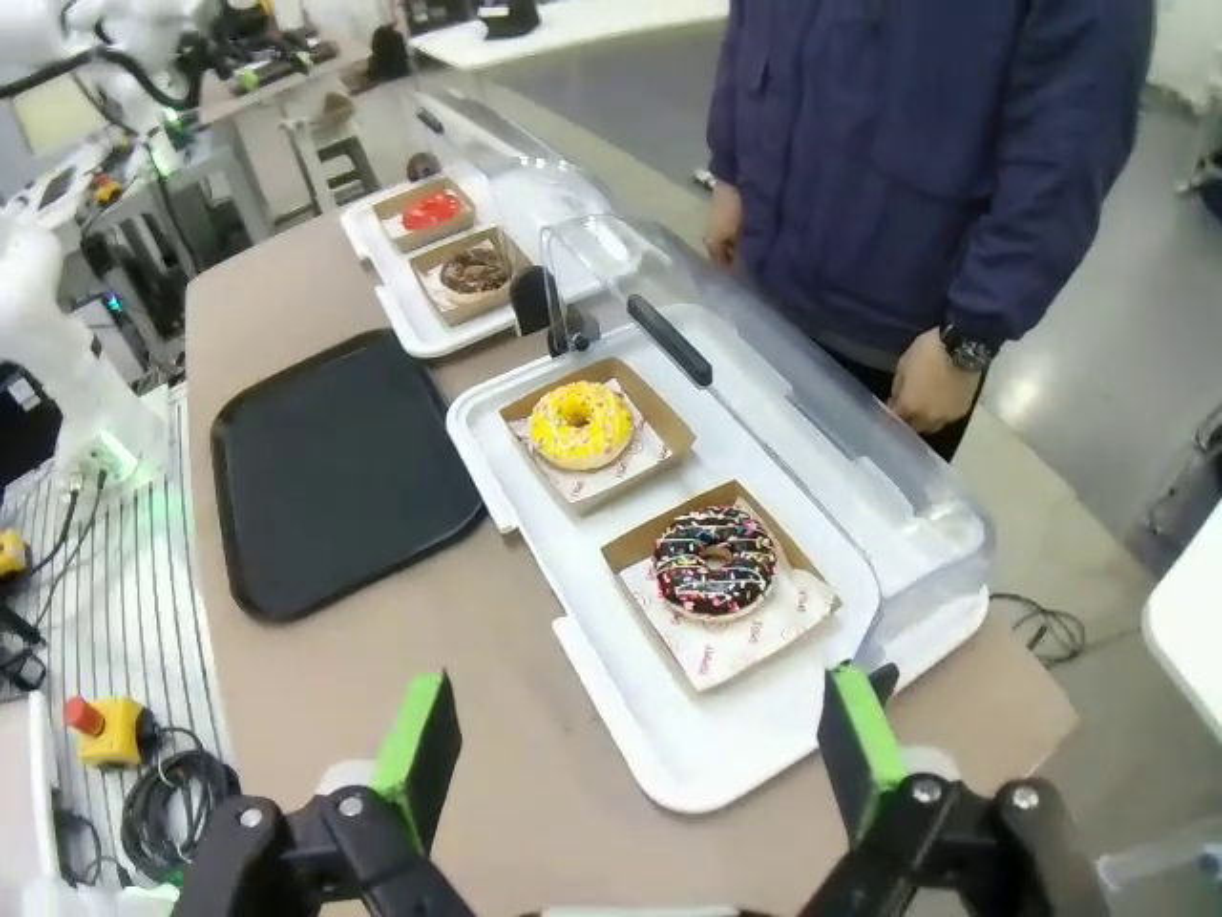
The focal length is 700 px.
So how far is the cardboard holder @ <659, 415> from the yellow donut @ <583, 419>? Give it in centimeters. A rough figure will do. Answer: Roughly 7 cm.
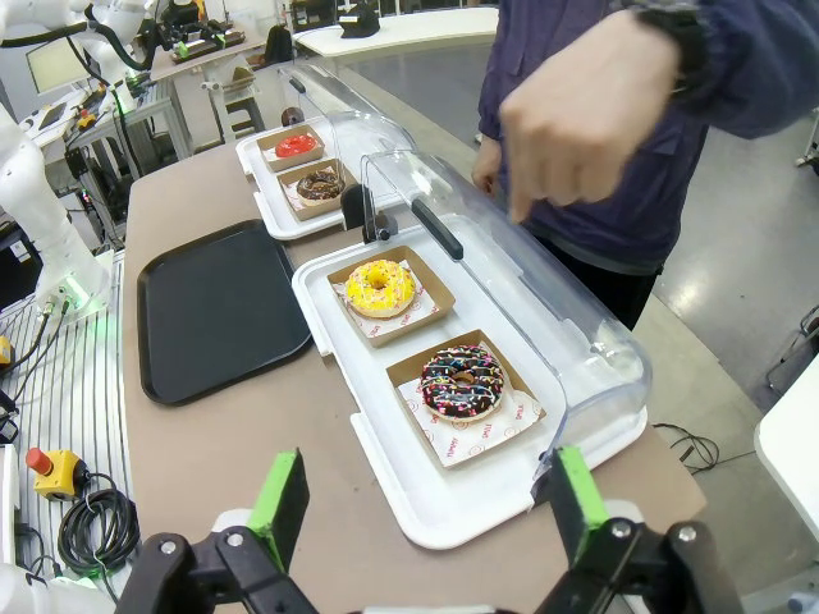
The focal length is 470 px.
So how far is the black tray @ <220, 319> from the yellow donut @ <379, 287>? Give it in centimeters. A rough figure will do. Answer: Roughly 26 cm.
